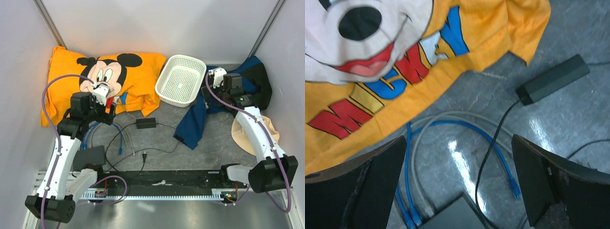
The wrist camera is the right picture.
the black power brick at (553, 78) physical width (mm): 37
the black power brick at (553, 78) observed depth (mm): 305
